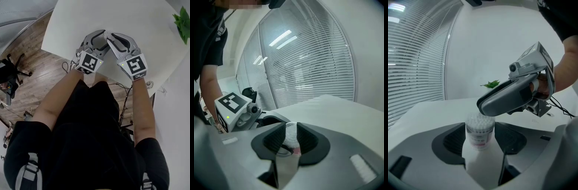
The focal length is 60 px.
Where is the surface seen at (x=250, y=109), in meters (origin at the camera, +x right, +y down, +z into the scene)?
(-0.098, 0.036, 0.128)

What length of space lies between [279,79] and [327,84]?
64.7cm

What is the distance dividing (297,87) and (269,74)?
0.561m

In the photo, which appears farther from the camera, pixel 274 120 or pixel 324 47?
pixel 324 47

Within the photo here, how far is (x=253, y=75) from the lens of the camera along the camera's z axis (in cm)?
125.9

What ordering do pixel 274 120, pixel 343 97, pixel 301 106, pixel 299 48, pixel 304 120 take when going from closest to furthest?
pixel 274 120, pixel 304 120, pixel 301 106, pixel 343 97, pixel 299 48

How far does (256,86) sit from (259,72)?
457 mm

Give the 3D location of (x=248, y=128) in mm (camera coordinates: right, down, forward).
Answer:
(-94, 76, 102)

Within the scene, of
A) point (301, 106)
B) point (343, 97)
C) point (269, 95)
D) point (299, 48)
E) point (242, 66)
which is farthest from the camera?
point (242, 66)

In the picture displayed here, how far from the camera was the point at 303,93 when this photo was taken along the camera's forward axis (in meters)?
0.678

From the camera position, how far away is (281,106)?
101.3cm

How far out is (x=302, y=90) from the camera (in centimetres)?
67.1

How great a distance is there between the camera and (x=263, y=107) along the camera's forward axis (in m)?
1.473

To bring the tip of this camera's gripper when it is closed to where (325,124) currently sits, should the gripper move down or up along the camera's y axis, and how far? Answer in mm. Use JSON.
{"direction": "down", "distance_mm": 70}

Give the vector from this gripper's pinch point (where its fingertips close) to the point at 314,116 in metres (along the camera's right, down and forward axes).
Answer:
(0.128, 0.052, 0.147)

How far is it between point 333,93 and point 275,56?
2.895ft

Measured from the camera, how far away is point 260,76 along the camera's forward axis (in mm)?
1068

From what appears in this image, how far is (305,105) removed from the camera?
0.364 metres

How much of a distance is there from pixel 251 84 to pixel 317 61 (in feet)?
5.910

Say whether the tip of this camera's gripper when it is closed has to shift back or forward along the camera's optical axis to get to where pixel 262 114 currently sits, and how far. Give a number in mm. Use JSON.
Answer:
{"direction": "forward", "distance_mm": 52}

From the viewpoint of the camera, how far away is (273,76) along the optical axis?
87.9 centimetres

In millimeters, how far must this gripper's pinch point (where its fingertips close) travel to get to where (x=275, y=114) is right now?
70

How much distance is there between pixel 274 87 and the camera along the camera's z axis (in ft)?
3.075

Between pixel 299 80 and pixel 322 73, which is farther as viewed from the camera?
pixel 299 80

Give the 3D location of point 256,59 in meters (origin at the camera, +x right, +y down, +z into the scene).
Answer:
(-0.683, -0.753, 0.983)

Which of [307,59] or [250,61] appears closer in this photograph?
[307,59]

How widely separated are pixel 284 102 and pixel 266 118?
78.4 cm
